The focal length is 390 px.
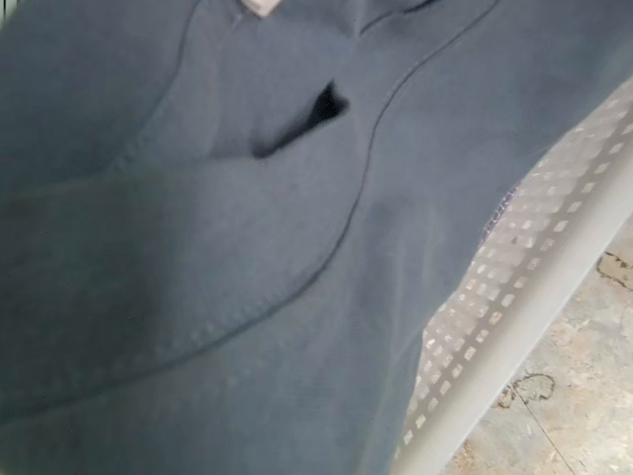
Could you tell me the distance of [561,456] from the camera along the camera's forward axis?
0.944ft

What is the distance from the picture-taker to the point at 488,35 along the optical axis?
0.436 ft

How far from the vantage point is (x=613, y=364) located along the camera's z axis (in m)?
0.286

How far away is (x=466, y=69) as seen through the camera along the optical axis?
5.37 inches

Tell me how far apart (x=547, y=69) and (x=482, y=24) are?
0.110 ft

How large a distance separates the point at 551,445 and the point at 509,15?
0.862ft

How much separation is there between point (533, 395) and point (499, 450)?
0.137 feet

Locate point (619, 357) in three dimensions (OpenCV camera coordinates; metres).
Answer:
(0.187, 0.070, 0.285)

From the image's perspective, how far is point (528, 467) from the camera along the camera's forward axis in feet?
0.953

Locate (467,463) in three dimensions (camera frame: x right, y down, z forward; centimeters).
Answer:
(10.0, 14.5, 29.6)

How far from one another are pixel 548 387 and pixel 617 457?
0.161ft

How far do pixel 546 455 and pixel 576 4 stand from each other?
261 mm

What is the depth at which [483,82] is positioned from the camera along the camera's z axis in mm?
142

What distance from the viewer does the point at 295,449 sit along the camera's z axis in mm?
115

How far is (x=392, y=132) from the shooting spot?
13.2cm

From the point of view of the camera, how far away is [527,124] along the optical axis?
6.20 inches

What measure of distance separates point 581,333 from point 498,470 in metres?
0.101

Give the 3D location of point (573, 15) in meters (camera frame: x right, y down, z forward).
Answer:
(0.082, -0.068, 0.139)
